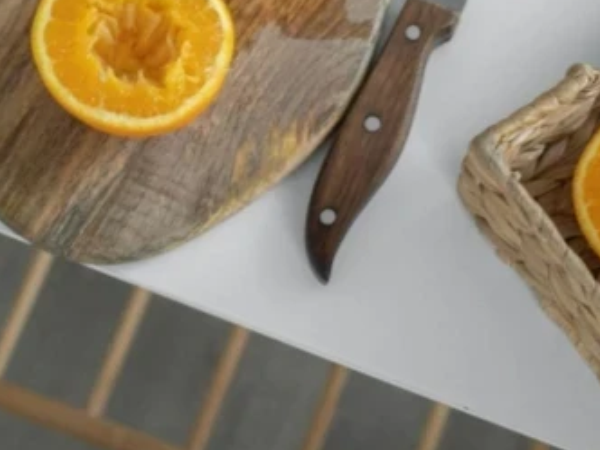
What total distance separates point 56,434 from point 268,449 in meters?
0.19

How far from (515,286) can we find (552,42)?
152mm

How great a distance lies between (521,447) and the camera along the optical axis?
150 centimetres

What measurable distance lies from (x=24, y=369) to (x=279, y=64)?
68cm

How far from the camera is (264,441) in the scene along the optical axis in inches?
59.1

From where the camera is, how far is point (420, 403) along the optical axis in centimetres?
151

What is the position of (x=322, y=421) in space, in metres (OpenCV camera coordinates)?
(0.02, 0.15, 1.26)

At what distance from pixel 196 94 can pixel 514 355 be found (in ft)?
0.75

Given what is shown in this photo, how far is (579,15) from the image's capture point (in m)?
0.95

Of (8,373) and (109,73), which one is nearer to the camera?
(109,73)

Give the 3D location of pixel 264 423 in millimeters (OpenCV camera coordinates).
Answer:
(-32, 184, 1504)

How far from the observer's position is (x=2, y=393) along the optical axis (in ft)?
4.12

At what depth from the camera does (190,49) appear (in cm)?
87

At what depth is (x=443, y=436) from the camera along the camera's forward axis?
1504 millimetres

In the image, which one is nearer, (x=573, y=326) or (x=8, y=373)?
(x=573, y=326)

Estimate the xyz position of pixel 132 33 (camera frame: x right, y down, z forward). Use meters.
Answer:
(-0.09, -0.11, 0.89)

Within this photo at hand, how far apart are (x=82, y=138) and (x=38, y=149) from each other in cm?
2

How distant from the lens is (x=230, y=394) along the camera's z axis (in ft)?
4.94

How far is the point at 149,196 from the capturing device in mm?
884

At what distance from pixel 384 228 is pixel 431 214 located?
0.03 m

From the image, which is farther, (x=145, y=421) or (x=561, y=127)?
(x=145, y=421)
